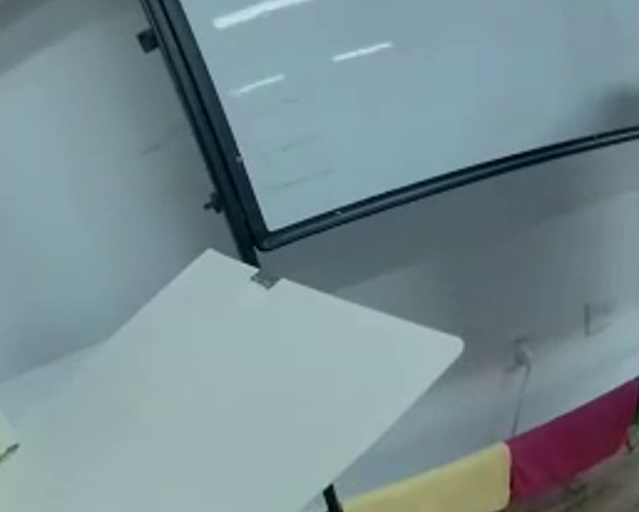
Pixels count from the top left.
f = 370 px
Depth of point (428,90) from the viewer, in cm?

approx. 43.5 cm

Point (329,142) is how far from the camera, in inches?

approx. 16.5 in

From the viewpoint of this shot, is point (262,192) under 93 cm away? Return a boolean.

true

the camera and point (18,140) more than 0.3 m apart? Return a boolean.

true

